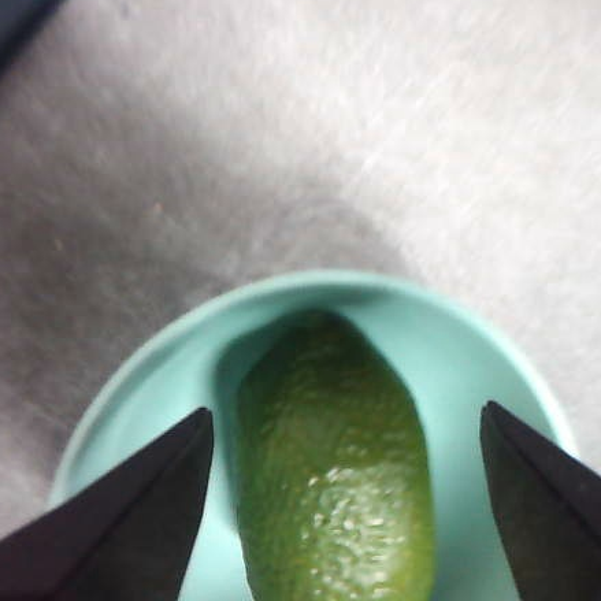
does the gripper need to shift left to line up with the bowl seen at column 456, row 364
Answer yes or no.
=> no
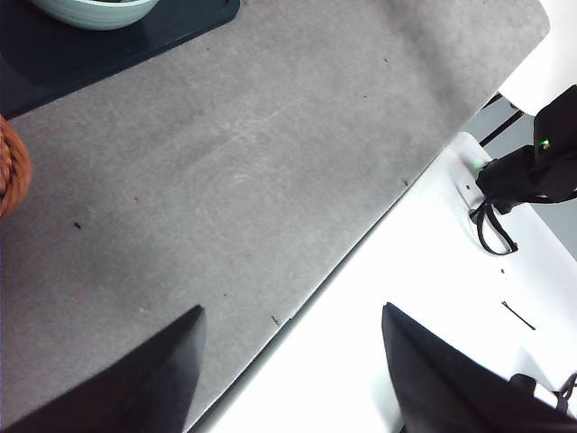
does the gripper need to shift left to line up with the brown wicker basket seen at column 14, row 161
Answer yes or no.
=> yes
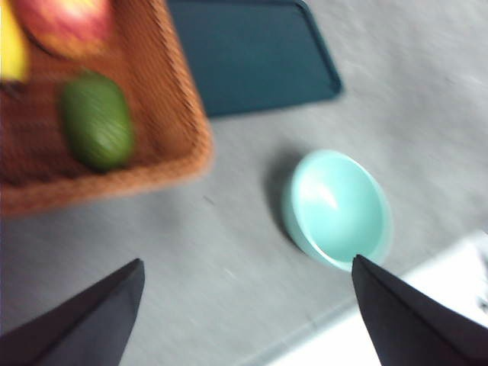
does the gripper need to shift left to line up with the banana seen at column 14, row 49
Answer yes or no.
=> yes
